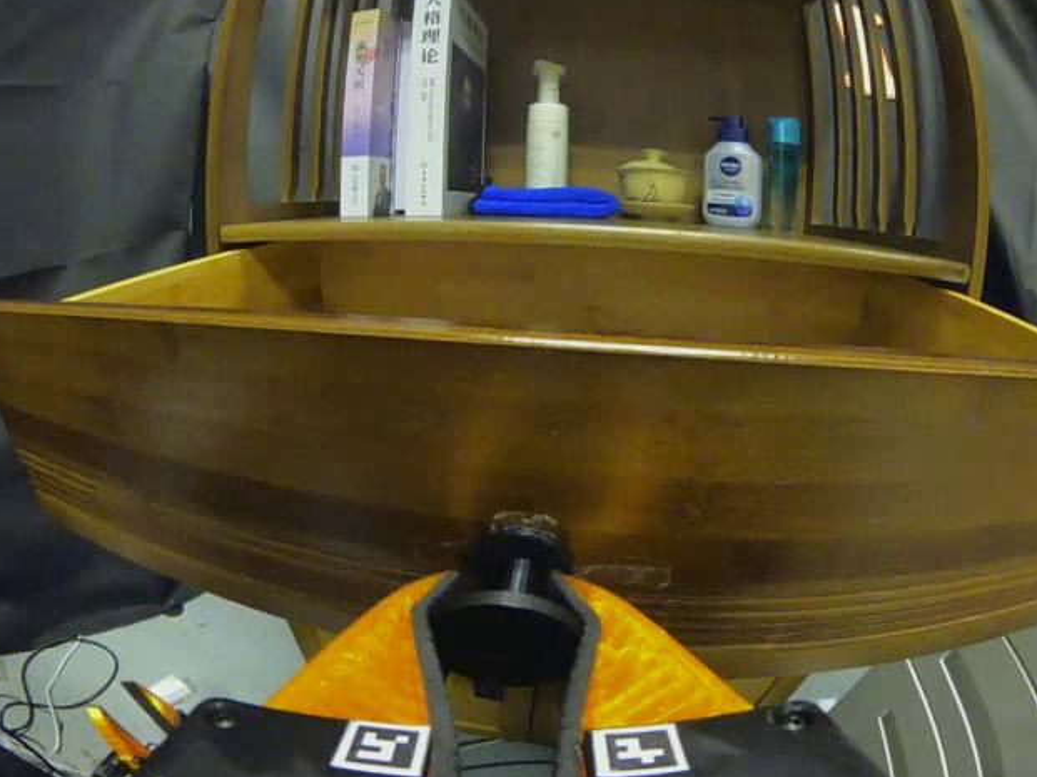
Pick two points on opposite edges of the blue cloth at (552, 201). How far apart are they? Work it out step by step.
Real size: about 13.4 cm
Edge pixels: (475, 199), (618, 203)
Size in the image = sqrt((618 - 475)^2 + (203 - 199)^2) = 143 px
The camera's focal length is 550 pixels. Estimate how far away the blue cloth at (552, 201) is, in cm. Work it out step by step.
Depth = focal length * real size / size in the image = 550 * 13.4 / 143 = 51.5 cm
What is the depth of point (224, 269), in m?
0.322
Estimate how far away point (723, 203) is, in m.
0.522
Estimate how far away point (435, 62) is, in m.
0.411
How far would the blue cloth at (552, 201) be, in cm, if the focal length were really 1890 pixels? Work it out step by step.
Depth = focal length * real size / size in the image = 1890 * 13.4 / 143 = 177.1 cm
